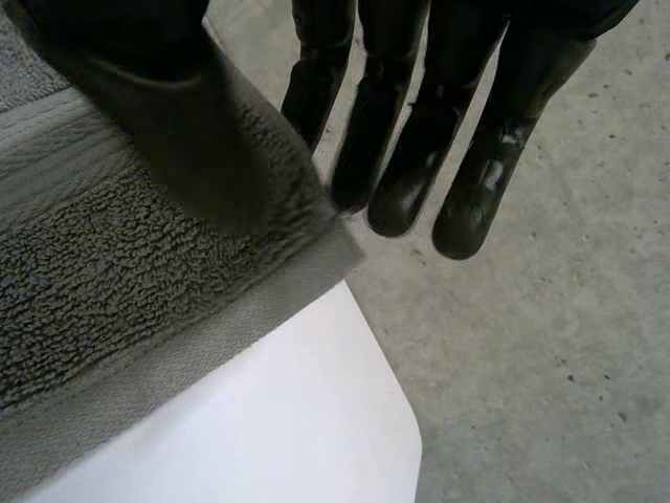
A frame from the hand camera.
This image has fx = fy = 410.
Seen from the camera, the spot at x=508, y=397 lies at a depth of 549 millimeters.
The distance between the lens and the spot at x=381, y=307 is 581 millimeters.
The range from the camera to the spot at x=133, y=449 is 203 millimeters.
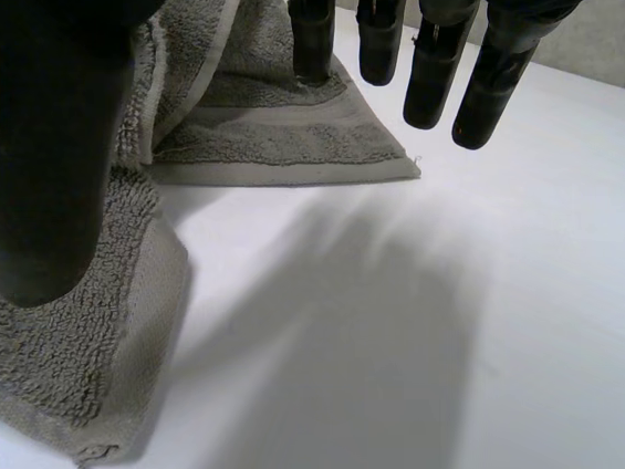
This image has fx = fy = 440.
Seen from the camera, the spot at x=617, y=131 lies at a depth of 430 millimeters.
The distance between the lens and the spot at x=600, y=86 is 577 millimeters.
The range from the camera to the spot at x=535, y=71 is 586 millimeters.
